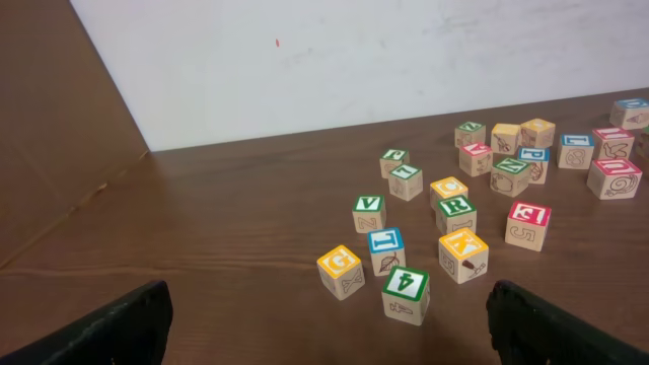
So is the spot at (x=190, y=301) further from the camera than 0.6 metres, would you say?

no

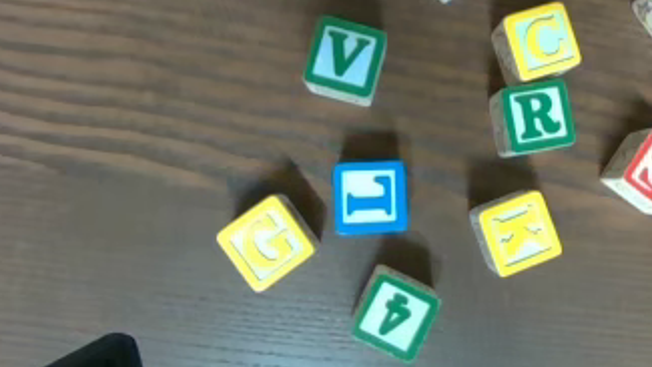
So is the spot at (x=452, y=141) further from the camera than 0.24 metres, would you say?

yes

